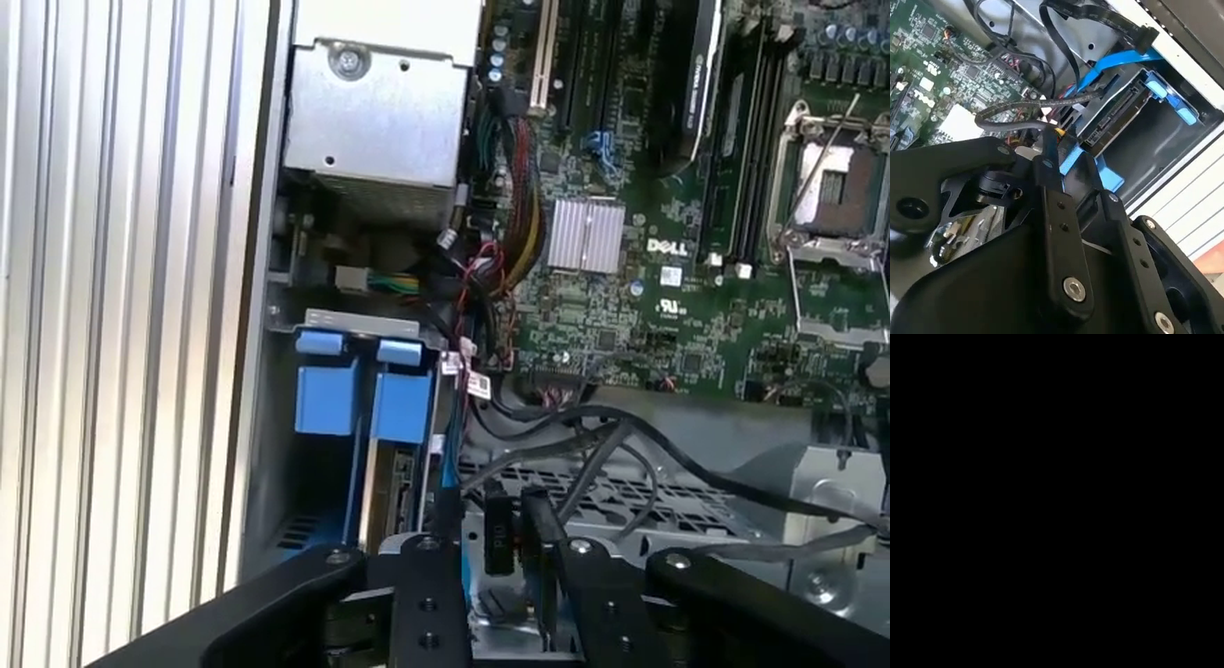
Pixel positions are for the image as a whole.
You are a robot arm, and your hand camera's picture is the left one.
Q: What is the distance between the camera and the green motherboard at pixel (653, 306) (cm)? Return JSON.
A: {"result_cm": 35.3}
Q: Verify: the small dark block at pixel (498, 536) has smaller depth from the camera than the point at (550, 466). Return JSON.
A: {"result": true}
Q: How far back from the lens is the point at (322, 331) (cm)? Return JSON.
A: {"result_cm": 21.3}
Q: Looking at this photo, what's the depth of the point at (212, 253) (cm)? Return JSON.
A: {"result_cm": 36.0}
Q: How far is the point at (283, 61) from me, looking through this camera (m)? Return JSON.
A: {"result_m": 0.191}
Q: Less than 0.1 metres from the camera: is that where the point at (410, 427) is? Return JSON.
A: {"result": false}
